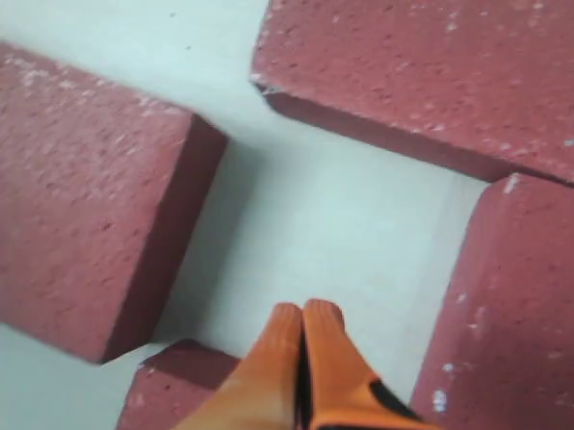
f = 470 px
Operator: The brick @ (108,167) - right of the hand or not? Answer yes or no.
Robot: No.
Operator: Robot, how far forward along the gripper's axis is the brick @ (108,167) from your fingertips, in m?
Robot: ~0.10 meters.
